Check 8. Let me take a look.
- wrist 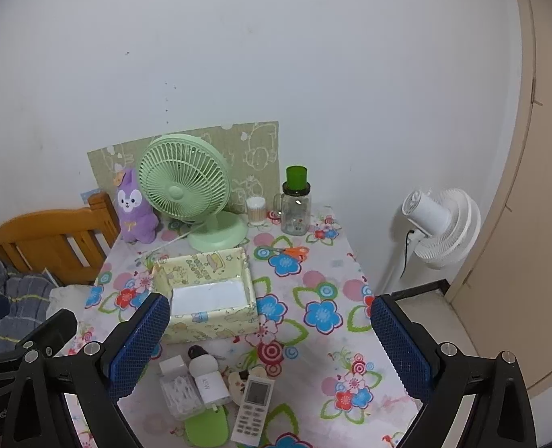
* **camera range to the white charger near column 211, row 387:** 331 millimetres
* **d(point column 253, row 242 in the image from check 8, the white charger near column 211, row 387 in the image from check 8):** 405 millimetres
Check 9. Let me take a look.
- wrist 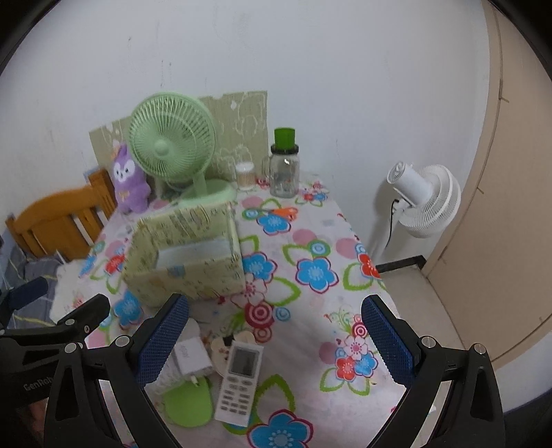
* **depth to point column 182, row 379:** 224 millimetres
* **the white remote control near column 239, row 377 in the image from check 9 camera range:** 228 millimetres
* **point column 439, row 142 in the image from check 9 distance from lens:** 654 millimetres
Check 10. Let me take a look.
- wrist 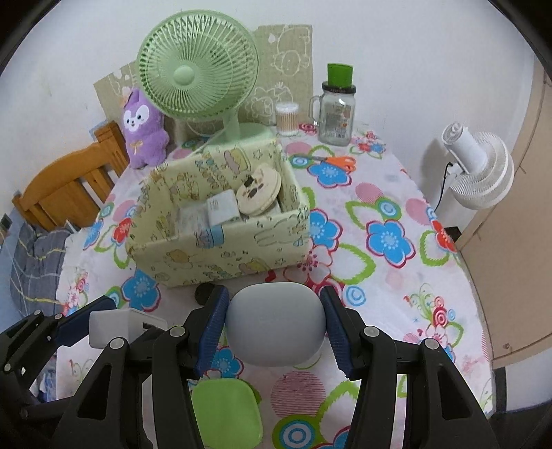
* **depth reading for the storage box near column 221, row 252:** 209 millimetres
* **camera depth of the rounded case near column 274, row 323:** 100 millimetres
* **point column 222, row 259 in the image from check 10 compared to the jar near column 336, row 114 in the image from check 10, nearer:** point column 222, row 259 in the image from check 10
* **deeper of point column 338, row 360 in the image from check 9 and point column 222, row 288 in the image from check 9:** point column 222, row 288 in the image from check 9
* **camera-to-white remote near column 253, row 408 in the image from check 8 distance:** 305 millimetres
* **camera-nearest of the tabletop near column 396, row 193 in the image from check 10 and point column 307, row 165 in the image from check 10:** the tabletop near column 396, row 193 in the image from check 10
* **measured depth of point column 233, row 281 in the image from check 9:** 327 millimetres
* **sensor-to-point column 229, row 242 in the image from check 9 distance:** 436 millimetres
